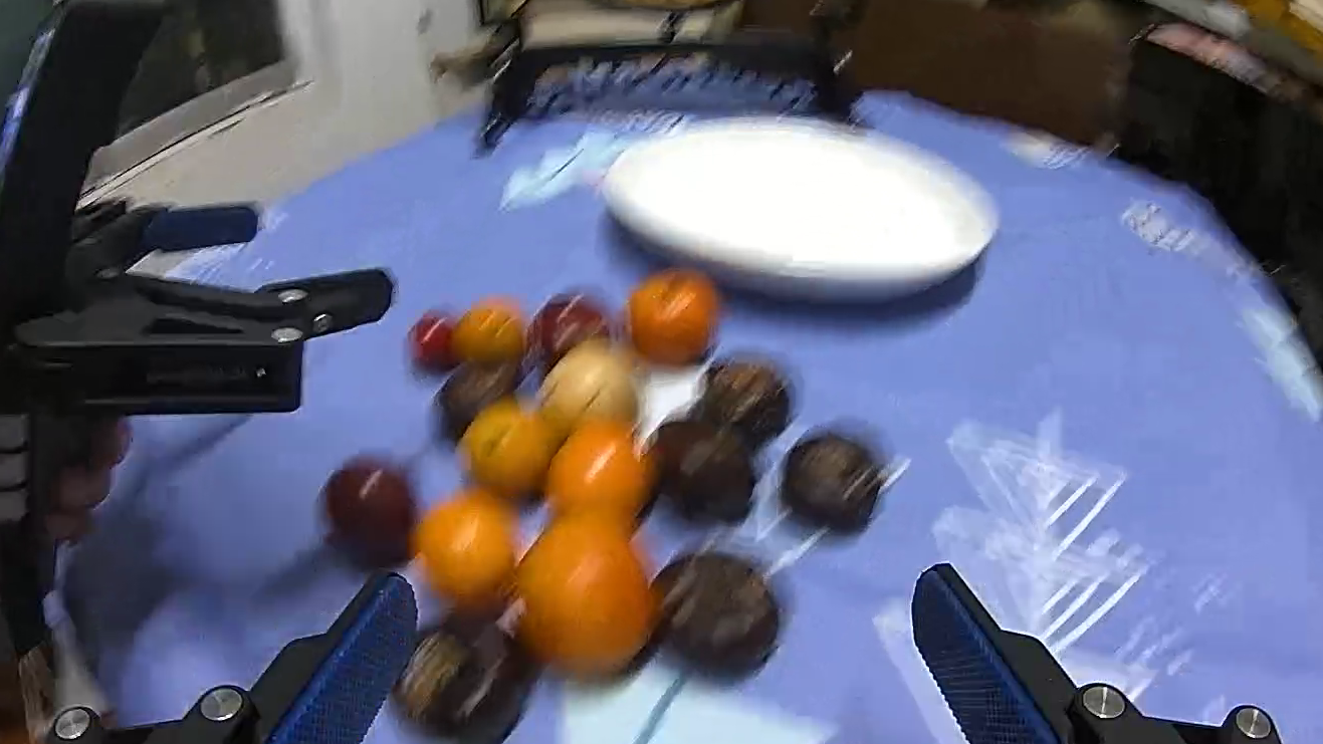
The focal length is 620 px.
Q: If y grows downward from the top of the photo, does the big orange located at (589, 614) have a bigger y than the small red round fruit located at (432, 333)?
Options: no | yes
A: yes
Q: Reading the photo as a north-up map, which of the big orange located at (589, 614) or the small red round fruit located at (432, 333) would you reach first when walking in from its southern edge?
Options: the big orange | the small red round fruit
A: the big orange
Q: Suppose a robot must pull the small red round fruit located at (432, 333), not push it, so it lines up with the image centre. Which side of the small red round fruit located at (432, 333) should the gripper hold, right or left?
Options: left | right
A: right
Q: If the robot grabbed at the view's centre and missed the small red round fruit located at (432, 333), on which side of the small red round fruit located at (432, 333) did that attempt land, left or right?
Options: right | left
A: right
